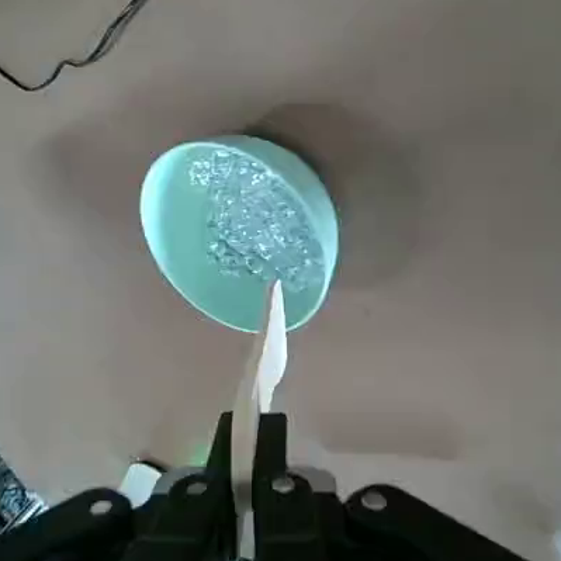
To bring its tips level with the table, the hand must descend 355 mm.
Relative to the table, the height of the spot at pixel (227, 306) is 94 mm.
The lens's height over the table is 441 mm.
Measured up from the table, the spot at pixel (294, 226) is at 42 mm.
